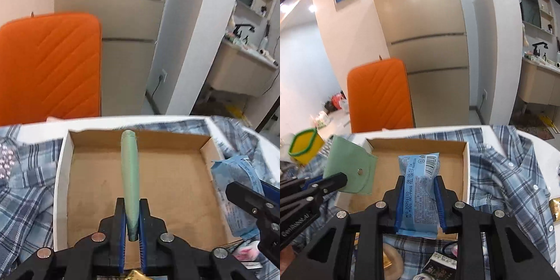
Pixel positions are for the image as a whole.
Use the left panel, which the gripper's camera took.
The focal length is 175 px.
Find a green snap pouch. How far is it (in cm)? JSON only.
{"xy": [129, 176], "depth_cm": 10.5}
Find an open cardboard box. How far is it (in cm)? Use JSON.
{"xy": [190, 196], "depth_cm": 25.3}
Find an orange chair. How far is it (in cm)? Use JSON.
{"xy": [48, 68], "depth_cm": 39.4}
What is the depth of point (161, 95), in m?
1.348
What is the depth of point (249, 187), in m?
0.127
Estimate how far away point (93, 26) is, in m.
0.332
